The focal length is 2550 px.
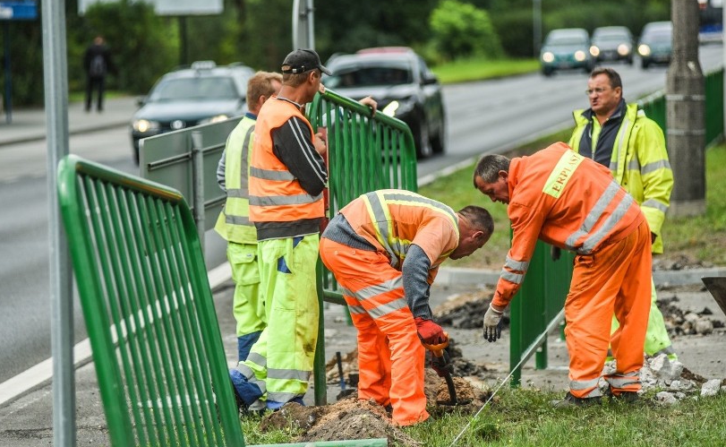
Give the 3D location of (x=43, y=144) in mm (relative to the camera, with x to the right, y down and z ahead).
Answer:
(-6797, -1676, 54317)

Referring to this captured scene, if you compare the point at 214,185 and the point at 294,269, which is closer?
the point at 294,269

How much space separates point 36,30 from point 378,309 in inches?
2657

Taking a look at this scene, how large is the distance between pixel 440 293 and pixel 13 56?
5554 centimetres

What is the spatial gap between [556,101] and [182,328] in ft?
204

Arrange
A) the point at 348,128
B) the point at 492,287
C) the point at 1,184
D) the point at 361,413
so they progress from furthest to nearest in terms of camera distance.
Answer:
1. the point at 1,184
2. the point at 492,287
3. the point at 348,128
4. the point at 361,413

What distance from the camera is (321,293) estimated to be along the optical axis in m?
13.3

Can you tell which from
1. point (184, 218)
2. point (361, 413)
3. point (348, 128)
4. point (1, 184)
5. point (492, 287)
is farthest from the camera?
point (1, 184)

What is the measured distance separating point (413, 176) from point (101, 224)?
369 inches

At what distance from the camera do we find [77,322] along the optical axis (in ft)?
62.2

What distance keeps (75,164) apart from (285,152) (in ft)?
19.0

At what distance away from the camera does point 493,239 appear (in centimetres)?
2451

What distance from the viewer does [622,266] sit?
1272cm

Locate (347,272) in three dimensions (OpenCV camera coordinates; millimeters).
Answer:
(-73, 237, 12289)

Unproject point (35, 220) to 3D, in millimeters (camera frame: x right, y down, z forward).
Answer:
(-3935, -32, 30674)

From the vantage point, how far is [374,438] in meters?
11.0

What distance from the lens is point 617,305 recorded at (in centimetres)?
1323

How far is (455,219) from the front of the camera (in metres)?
12.2

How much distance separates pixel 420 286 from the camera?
11.6m

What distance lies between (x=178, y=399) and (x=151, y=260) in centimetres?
48

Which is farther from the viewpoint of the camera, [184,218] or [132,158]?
[132,158]

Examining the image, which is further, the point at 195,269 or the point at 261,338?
the point at 261,338

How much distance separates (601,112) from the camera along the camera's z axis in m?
14.9
